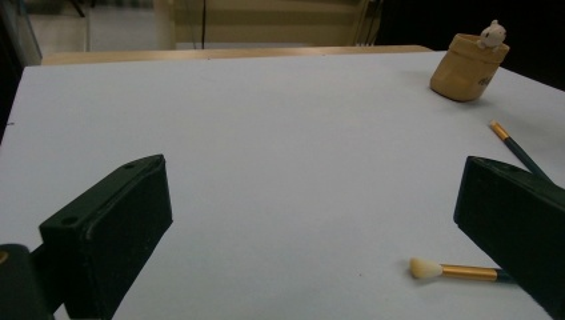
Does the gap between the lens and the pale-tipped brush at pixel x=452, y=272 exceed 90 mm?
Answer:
Yes.
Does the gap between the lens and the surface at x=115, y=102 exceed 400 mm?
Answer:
No.
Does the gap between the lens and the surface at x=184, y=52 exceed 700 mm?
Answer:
No.
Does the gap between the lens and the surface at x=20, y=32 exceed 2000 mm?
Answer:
No.
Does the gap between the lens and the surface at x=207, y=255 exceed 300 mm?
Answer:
No.
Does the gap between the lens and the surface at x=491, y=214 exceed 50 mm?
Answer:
Yes.
